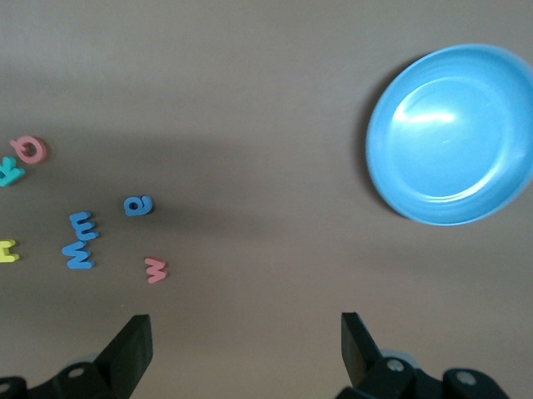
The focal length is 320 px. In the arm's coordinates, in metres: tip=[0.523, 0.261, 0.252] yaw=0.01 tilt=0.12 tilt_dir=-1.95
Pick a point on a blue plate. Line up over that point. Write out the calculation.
Blue plate: at (450, 136)
Going straight down, the gripper lands at: (266, 205)
Error right in the picture ≈ 0.217 m
Error up in the picture ≈ 0.083 m
Picture right, in the arm's axes = (cos(yaw), sin(yaw)) = (cos(0.01), sin(0.01)) = (1.000, 0.010)
Picture up, in the arm's axes = (-sin(yaw), cos(yaw)) = (-0.010, 1.000)
Move = error right · picture right + error up · picture up = 0.217 · (1.000, 0.010) + 0.083 · (-0.010, 1.000) = (0.216, 0.085) m
Goal = tip + move = (0.523, 0.261) + (0.216, 0.085) = (0.739, 0.346) m
Distance to move = √(0.216² + 0.085²) = 0.232 m
Already lined up (within 0.02 m)? 0.232 ≥ 0.02, so no
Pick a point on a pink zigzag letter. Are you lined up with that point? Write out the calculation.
Pink zigzag letter: at (158, 263)
Going straight down, the gripper lands at: (266, 205)
Error right in the picture ≈ -0.141 m
Error up in the picture ≈ -0.078 m
Picture right, in the arm's axes = (cos(yaw), sin(yaw)) = (cos(0.01), sin(0.01)) = (1.000, 0.010)
Picture up, in the arm's axes = (-sin(yaw), cos(yaw)) = (-0.010, 1.000)
Move = error right · picture right + error up · picture up = -0.141 · (1.000, 0.010) + (-0.078) · (-0.010, 1.000) = (-0.140, -0.079) m
Goal = tip + move = (0.523, 0.261) + (-0.140, -0.079) = (0.383, 0.182) m
Distance to move = √((-0.140)² + (-0.079)²) = 0.161 m
Lined up (within 0.02 m)? 0.161 ≥ 0.02, so no
